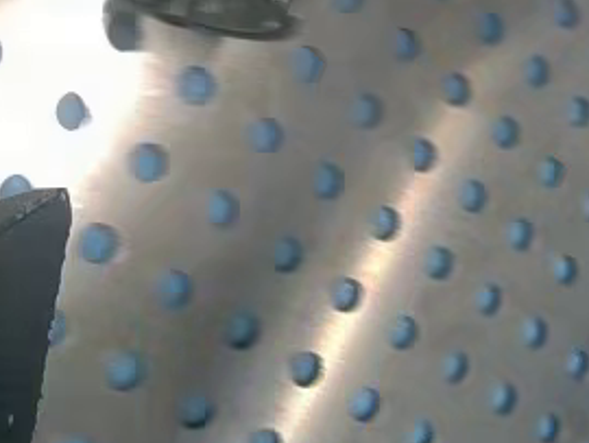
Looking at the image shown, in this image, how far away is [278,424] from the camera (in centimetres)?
17.2

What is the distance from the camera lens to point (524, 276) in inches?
8.00

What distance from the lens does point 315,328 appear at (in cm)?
17.4

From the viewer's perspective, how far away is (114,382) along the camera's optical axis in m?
0.153

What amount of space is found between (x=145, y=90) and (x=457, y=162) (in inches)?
2.89

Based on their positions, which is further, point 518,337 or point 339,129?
point 518,337

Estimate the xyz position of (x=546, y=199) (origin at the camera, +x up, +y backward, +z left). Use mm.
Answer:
(5, -204, -59)

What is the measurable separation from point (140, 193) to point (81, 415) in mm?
39

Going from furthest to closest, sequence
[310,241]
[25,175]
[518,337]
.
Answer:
1. [518,337]
2. [310,241]
3. [25,175]

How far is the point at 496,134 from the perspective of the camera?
0.194 metres

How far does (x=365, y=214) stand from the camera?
0.177m

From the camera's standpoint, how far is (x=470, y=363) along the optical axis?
19.7cm

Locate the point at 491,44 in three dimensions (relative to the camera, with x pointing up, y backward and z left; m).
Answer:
(0.039, -0.189, -0.044)

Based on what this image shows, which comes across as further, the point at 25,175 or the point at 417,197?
the point at 417,197

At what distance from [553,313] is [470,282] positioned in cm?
2.7

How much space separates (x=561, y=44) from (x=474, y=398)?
83 millimetres

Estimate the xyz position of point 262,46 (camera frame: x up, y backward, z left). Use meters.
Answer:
(0.033, -0.160, 0.006)

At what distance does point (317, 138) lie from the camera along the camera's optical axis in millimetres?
169

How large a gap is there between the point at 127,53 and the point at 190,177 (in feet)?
0.083

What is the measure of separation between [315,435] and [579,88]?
0.101 m

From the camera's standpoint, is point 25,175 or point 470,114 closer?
point 25,175

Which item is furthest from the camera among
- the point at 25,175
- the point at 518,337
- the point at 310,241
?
the point at 518,337

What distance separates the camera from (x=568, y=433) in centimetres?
21.6
